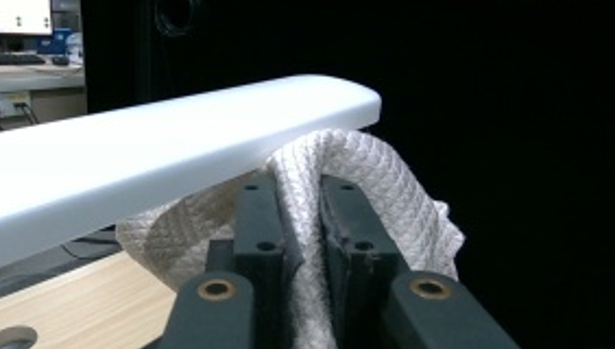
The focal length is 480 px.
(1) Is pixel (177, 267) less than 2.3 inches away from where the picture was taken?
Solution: No
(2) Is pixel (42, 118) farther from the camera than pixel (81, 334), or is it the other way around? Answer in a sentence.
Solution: Depth comparison of pixel (42, 118) and pixel (81, 334): the farther is pixel (42, 118).
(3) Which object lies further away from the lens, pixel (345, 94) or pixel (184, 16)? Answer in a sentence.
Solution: Of pixel (345, 94) and pixel (184, 16), the one farther from the camera is pixel (184, 16).
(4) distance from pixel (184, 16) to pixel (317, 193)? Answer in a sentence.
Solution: The estimated distance from pixel (317, 193) to pixel (184, 16) is 55.7 inches.
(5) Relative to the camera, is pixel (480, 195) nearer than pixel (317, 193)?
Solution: No
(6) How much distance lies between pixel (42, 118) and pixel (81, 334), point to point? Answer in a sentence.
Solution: The distance of pixel (42, 118) from pixel (81, 334) is about 53.3 inches.
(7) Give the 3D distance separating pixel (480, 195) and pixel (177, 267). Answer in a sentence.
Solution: Taking depth into account, pixel (480, 195) and pixel (177, 267) are 41.5 inches apart.
